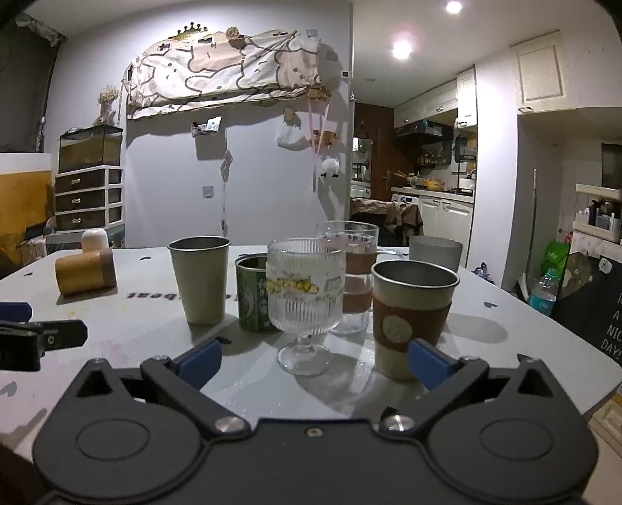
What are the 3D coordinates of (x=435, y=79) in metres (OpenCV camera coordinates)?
(1.044, -1.675, 1.974)

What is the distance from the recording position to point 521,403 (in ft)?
0.174

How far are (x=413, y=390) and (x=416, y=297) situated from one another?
0.306ft

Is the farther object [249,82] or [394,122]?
[394,122]

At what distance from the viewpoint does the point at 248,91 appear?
1101 millimetres

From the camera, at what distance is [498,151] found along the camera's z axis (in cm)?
149.5

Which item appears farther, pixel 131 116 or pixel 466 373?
pixel 131 116

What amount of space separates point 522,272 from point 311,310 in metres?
1.853

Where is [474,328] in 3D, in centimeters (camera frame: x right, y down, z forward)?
(22.1, 8.2, 35.7)

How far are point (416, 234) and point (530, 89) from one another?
1.159 m

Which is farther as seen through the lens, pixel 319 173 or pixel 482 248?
pixel 482 248

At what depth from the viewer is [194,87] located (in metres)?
1.052

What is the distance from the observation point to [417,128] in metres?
2.654

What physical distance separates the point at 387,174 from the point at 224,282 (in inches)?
134.85

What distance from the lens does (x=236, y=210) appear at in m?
1.297

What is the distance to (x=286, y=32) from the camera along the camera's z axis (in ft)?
3.432

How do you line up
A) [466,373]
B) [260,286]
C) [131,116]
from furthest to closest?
[131,116], [260,286], [466,373]

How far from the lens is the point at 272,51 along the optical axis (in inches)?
41.85

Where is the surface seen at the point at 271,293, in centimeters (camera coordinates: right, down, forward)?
(-3.9, 2.0, 24.8)

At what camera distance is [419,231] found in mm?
1519

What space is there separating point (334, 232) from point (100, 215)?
1197 millimetres

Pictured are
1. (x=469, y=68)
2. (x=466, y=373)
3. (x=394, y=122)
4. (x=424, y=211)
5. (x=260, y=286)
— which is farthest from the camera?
(x=394, y=122)

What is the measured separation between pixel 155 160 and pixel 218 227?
473 mm
